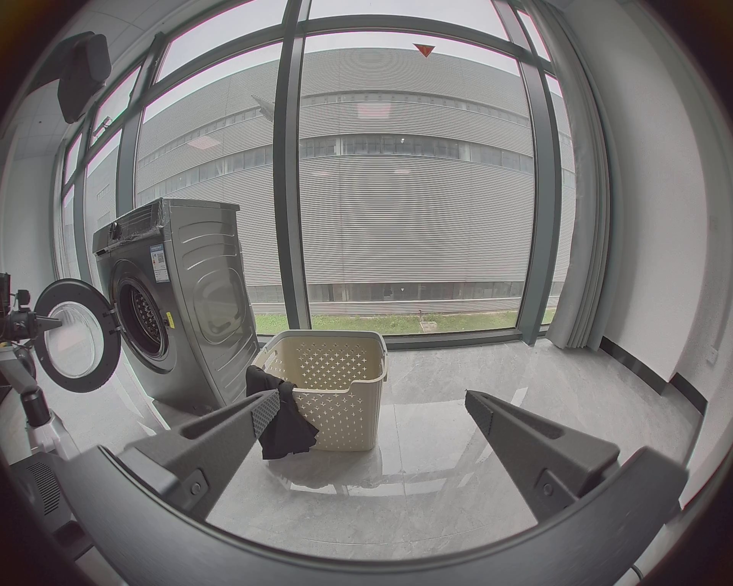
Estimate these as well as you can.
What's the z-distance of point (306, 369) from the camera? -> 28.8 inches
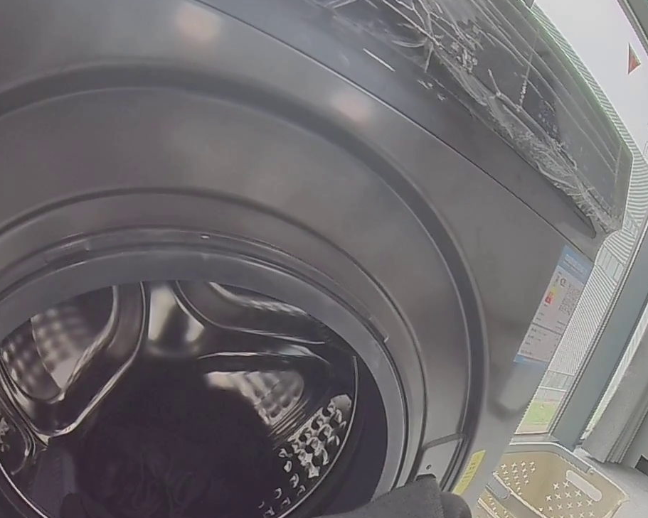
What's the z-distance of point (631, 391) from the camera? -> 55.4 inches
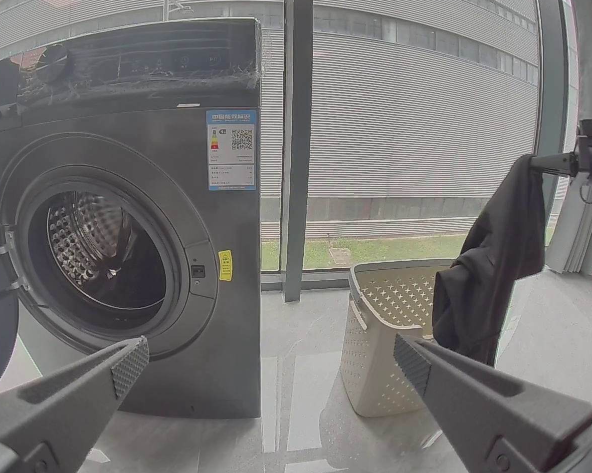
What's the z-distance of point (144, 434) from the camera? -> 19.8 inches
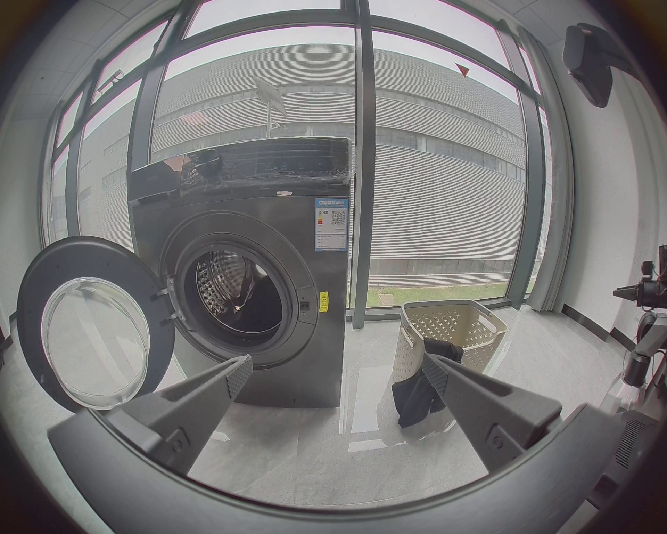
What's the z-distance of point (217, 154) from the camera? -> 11.9 inches
